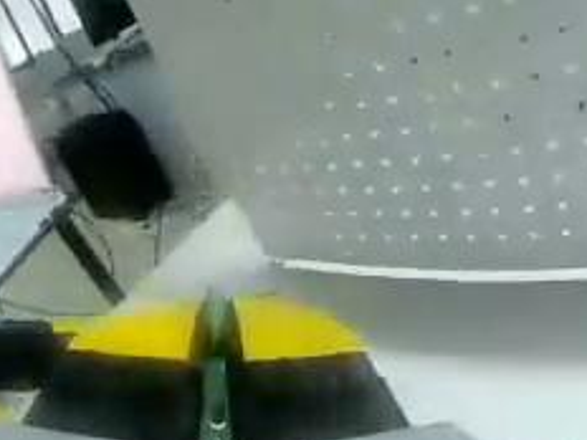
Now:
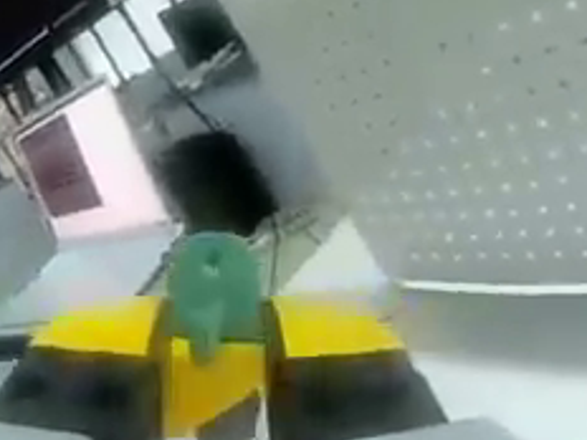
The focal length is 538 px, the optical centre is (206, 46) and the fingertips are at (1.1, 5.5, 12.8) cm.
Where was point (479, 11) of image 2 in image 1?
out of view
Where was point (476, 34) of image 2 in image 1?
out of view
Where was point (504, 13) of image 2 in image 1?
out of view
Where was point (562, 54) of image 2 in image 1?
[450, 21]
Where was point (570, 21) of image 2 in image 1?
out of view
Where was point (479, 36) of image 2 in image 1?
out of view
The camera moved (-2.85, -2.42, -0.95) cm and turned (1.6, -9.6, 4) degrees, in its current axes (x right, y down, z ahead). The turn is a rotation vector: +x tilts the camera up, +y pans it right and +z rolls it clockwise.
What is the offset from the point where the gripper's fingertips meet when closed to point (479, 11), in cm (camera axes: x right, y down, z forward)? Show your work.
Match in image 1: out of view, so can't triangulate
Estimated depth ~ 31.7 cm
Right of the camera ~ 17.7 cm
Down from the camera ~ -2.3 cm
Offset = (right, down, depth) - fingertips = (17.7, -2.3, 31.7) - (1.1, 5.5, 12.8) = (16.6, -7.8, 18.9) cm
Between the fingers? no
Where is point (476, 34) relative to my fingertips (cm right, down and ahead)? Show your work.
Match in image 1: out of view, so can't triangulate
Estimated depth ~ 32.6 cm
Right of the camera ~ 18.0 cm
Down from the camera ~ -0.8 cm
Offset = (right, down, depth) - fingertips = (18.0, -0.8, 32.6) - (1.1, 5.5, 12.8) = (16.9, -6.3, 19.8) cm
Between the fingers? no
